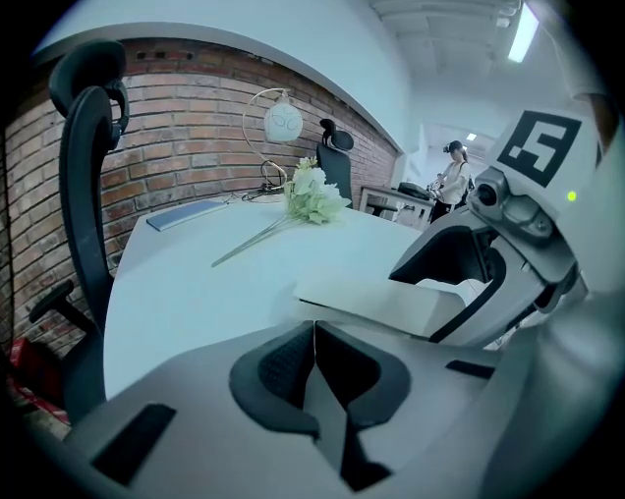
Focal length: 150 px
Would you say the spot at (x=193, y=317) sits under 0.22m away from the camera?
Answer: yes
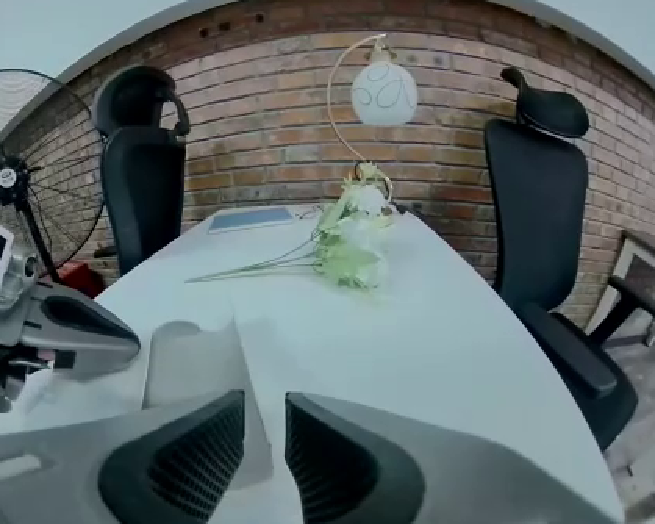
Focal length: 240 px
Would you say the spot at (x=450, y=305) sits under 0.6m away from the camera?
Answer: yes
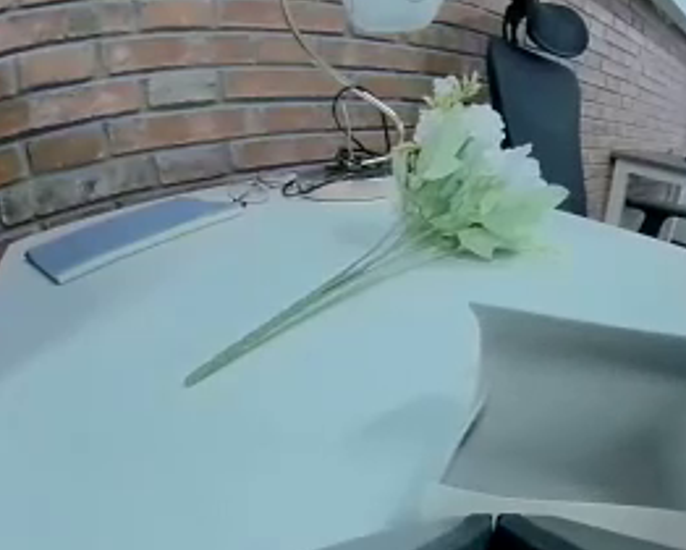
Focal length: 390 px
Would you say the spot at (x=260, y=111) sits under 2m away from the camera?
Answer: yes
